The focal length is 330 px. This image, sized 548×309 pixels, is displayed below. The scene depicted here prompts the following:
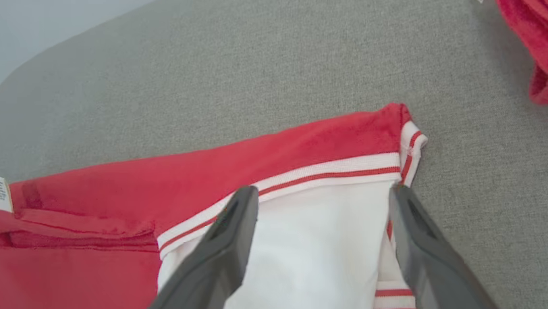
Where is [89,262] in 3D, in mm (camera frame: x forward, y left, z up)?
(285, 142, -85)

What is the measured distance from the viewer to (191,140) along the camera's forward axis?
0.29 meters

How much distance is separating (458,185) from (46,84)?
53.2cm

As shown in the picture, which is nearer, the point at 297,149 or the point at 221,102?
the point at 297,149

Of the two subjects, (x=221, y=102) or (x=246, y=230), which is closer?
(x=246, y=230)

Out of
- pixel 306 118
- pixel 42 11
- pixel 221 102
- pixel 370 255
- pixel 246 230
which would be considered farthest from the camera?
pixel 42 11

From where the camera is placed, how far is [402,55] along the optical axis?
0.746ft

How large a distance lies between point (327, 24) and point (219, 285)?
0.25 metres

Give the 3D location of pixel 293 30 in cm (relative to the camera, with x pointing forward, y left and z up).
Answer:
(29.6, -1.8, 10.9)

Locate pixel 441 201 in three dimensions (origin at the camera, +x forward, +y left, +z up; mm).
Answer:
(178, -95, -27)

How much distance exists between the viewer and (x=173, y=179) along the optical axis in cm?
26.2

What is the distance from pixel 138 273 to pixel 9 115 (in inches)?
15.60

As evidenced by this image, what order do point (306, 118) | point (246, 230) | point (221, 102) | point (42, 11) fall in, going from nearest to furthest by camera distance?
1. point (246, 230)
2. point (306, 118)
3. point (221, 102)
4. point (42, 11)

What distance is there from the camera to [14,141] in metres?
0.46

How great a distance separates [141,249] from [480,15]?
297 mm

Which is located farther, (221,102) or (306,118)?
(221,102)

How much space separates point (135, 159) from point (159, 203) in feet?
0.24

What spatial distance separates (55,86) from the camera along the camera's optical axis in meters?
0.48

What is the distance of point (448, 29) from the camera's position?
0.22 meters

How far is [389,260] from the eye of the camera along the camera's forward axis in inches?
6.81

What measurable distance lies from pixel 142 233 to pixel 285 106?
140 mm

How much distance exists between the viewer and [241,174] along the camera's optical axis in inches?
8.77

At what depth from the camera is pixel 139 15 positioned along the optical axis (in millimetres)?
471
